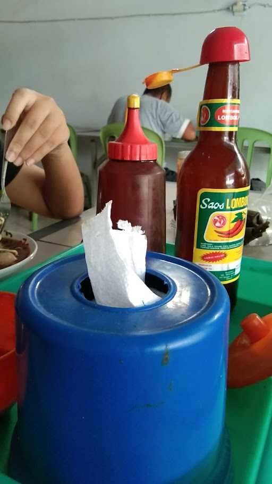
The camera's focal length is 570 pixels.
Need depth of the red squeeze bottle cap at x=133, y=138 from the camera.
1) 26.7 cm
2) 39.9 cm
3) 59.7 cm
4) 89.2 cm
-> 3
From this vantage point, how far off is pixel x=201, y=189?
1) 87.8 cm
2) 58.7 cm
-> 2
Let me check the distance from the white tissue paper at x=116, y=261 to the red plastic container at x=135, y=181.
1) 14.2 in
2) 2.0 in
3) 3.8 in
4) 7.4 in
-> 4
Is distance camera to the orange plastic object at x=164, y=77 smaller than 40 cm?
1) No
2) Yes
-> 1
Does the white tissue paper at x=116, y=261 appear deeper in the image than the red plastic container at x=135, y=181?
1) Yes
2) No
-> 2
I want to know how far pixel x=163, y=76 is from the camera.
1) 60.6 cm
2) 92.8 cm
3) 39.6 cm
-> 1
